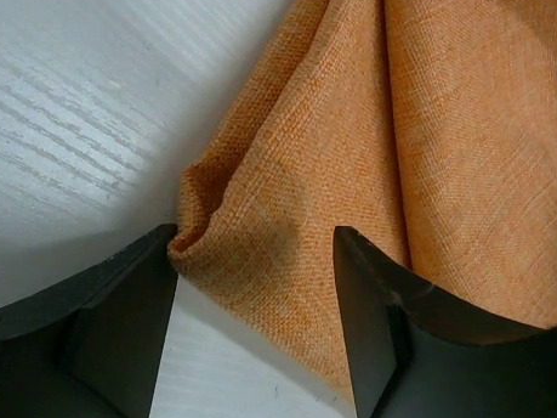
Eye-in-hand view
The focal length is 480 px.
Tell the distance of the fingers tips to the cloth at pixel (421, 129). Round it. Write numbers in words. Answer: Eight centimetres.
